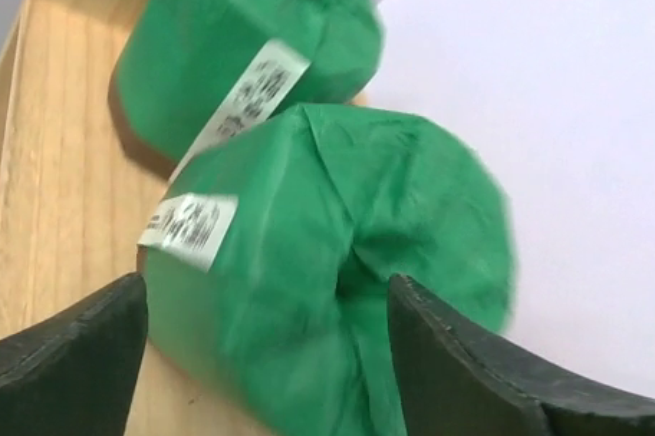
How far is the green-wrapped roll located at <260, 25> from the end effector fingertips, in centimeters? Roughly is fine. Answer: 12 centimeters.
